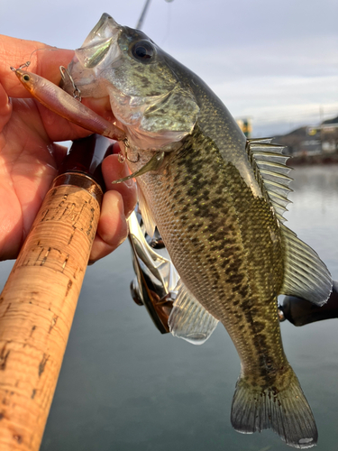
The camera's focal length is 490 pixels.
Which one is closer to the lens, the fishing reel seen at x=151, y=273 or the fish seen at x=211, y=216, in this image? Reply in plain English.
From the camera's viewpoint, the closer of the fishing reel seen at x=151, y=273 and the fish seen at x=211, y=216 is the fish.

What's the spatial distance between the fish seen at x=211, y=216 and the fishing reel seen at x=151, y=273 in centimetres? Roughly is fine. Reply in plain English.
A straight line from the fish seen at x=211, y=216 to the fishing reel seen at x=151, y=273 would be 11 centimeters long.

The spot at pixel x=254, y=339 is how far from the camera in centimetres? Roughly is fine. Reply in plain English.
The spot at pixel x=254, y=339 sits 24 centimeters from the camera.

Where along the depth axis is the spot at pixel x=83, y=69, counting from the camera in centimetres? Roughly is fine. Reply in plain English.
From the viewpoint of this photo, the spot at pixel x=83, y=69 is 22 centimeters away.

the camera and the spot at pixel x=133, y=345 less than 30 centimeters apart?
no

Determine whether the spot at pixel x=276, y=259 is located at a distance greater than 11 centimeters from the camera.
yes

